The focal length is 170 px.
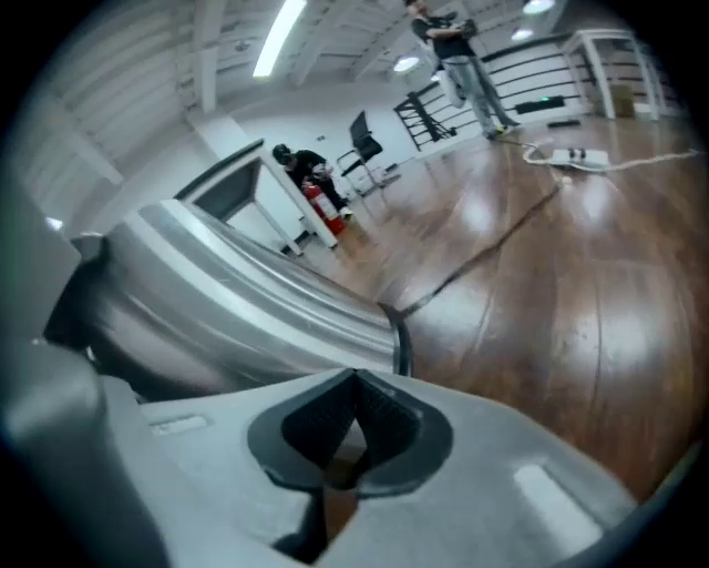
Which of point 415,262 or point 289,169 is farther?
point 289,169

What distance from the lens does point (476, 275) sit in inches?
10.36

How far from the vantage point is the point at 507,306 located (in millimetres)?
190

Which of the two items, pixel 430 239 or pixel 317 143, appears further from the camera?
pixel 317 143

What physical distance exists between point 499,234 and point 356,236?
2.270 ft

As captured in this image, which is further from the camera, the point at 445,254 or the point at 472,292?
the point at 445,254

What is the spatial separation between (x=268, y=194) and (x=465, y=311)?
2829 millimetres

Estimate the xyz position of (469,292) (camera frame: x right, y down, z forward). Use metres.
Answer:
(0.191, 0.013, 0.252)

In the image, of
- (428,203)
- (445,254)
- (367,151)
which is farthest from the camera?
(367,151)

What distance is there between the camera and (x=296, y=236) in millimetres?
2496

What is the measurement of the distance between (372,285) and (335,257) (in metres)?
0.434

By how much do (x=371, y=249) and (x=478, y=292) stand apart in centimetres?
44.4

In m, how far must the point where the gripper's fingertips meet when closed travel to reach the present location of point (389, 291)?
0.293

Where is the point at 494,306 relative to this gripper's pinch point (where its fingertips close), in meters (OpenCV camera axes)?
(0.211, -0.020, 0.098)

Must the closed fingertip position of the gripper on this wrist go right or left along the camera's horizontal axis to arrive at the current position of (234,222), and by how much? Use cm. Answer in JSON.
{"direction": "left", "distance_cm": 178.3}

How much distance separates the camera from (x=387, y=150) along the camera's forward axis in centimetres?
353.4

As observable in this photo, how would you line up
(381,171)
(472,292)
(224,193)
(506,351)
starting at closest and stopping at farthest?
(506,351) → (472,292) → (224,193) → (381,171)

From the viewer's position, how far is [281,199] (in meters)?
2.300

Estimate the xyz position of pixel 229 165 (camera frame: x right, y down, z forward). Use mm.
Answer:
(-632, -592, 603)

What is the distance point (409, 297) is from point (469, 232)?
0.772 feet

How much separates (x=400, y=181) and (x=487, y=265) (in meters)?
1.614

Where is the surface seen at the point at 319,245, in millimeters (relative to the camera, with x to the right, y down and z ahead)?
(-305, -320, 1326)

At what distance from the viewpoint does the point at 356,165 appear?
177.7cm

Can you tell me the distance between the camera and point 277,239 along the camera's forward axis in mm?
2438

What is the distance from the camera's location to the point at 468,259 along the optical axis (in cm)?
30.4

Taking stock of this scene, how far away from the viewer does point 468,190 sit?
52.8 centimetres

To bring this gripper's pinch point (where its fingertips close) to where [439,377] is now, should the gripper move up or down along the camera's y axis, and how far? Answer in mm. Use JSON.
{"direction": "down", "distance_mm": 68}
